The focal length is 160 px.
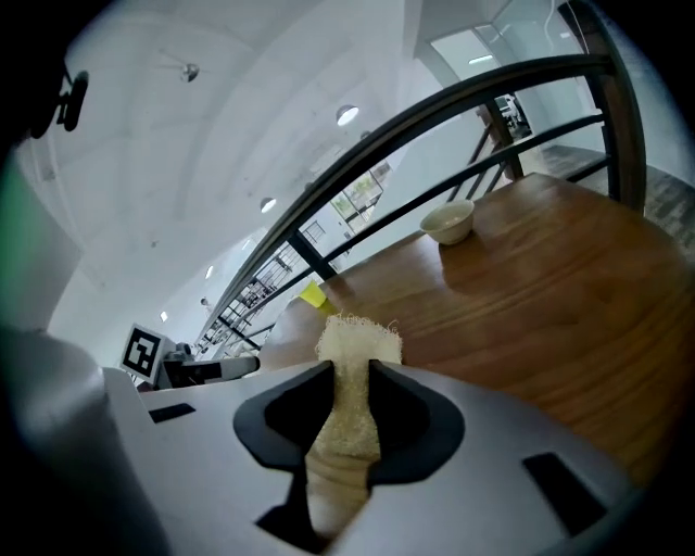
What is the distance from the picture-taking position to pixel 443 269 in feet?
0.903

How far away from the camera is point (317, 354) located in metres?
0.331

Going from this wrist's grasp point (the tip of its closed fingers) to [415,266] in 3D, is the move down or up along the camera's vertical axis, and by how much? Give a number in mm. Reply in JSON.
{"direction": "up", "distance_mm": 82}

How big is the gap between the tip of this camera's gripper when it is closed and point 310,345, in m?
0.302

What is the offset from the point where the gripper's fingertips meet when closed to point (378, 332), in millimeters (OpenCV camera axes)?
(28, -14, 11)

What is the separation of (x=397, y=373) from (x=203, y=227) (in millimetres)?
4954

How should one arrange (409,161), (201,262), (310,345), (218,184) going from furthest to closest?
1. (201,262)
2. (218,184)
3. (409,161)
4. (310,345)

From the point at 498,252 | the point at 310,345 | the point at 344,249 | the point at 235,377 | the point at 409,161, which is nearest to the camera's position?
the point at 235,377

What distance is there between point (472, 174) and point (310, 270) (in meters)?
0.734

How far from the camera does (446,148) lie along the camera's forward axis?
138.1 centimetres

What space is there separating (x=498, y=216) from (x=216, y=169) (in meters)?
4.572

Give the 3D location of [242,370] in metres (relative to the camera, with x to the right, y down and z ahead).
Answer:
(-0.140, 0.118, 0.175)

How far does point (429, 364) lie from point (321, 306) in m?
0.364

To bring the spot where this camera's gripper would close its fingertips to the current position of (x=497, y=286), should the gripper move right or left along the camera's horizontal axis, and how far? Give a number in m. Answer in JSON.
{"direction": "right", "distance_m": 0.209}

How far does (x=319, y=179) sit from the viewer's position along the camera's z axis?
479mm

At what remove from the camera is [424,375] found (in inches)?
2.97

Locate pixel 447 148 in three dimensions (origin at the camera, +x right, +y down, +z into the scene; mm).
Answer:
(1086, -1474, 1377)

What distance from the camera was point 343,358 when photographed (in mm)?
105

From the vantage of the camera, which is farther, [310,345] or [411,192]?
[411,192]

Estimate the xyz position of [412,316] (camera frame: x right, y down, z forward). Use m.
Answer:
(0.098, 0.058, 0.250)

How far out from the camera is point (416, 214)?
1774mm

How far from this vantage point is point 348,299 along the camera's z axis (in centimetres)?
42.2

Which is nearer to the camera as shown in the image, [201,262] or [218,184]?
[218,184]

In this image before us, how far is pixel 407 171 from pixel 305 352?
2010mm

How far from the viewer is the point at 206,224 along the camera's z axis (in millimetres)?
3194

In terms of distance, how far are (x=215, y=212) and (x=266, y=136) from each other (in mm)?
2235

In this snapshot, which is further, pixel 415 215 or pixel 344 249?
pixel 415 215
